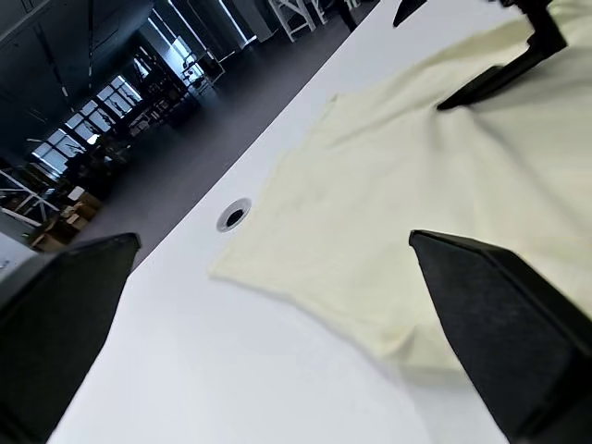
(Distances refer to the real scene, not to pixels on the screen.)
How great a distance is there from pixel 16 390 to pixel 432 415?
0.556 feet

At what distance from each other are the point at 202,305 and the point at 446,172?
0.911 ft

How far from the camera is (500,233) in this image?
0.18 meters

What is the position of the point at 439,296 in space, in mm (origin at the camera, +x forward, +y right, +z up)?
(81, 42, -18)

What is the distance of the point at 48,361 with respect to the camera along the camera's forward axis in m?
0.06

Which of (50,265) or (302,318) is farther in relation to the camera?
(302,318)

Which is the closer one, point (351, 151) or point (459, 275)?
point (459, 275)

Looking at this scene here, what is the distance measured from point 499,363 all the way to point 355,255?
17.5 centimetres

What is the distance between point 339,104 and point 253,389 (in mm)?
398

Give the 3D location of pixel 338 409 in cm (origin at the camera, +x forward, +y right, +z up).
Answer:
(17.2, 2.7, -10.8)

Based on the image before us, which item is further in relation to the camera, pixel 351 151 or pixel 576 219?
pixel 351 151

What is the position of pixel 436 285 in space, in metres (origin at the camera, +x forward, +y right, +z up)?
(0.083, 0.042, -0.015)

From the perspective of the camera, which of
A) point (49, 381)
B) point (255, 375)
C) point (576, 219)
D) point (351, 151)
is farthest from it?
point (351, 151)

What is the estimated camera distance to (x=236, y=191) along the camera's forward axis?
452mm

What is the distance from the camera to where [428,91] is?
316mm

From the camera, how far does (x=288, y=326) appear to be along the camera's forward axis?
0.23 m

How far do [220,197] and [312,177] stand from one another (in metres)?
0.19

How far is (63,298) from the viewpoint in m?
0.06

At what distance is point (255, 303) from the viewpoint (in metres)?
0.27

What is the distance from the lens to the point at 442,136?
0.845 ft

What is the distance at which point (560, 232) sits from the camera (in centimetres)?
16.1

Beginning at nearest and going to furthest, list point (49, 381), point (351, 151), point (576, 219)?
1. point (49, 381)
2. point (576, 219)
3. point (351, 151)

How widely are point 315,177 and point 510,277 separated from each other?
30.0 centimetres
